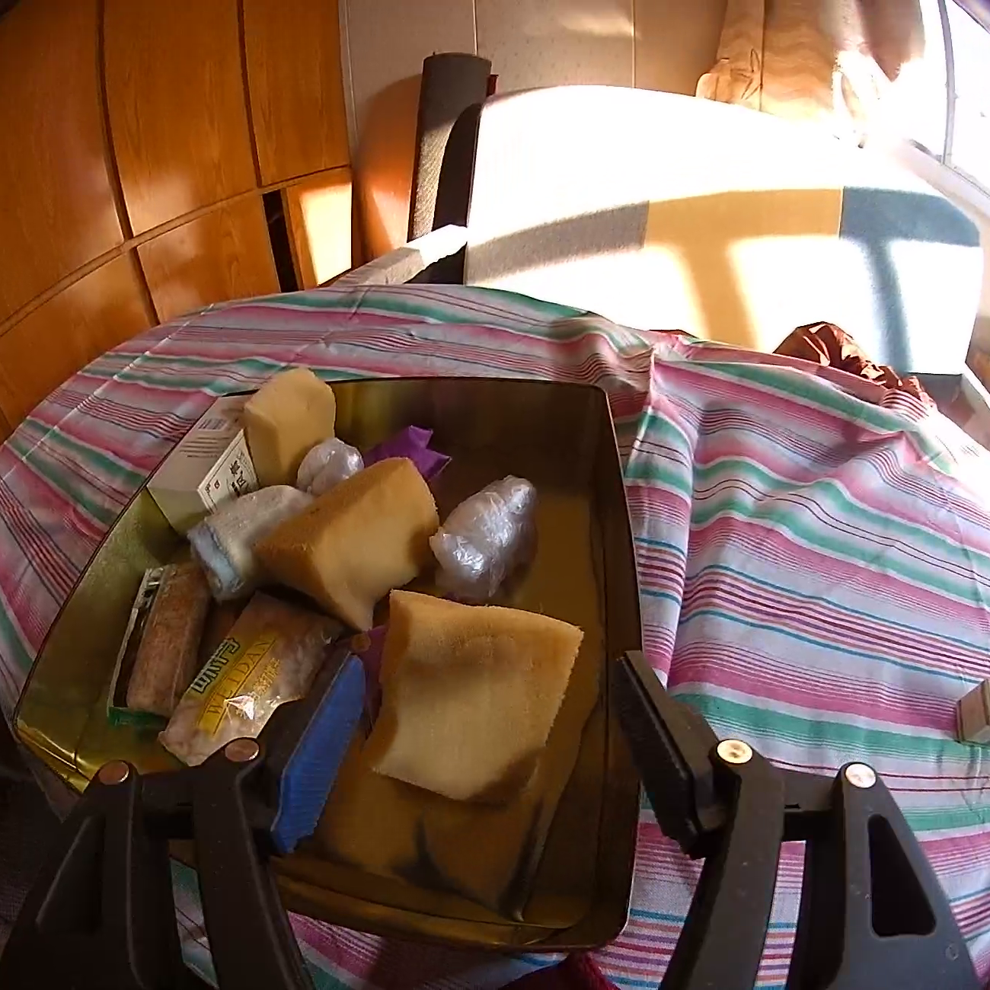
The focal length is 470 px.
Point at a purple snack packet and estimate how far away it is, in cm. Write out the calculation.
Pixel: (410, 445)
Opposite edges: (379, 443), (449, 459)
Size in the image = sqrt((449 - 379)^2 + (459 - 443)^2) = 72 px
True size ≈ 4.4 cm
Distance from the camera = focal length * true size / size in the image = 470 * 4.4 / 72 = 28.7 cm
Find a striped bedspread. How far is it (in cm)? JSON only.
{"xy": [841, 565], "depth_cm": 24.0}
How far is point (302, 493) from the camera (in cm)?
24.2
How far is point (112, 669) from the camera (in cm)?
20.4
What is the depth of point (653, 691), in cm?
9.3
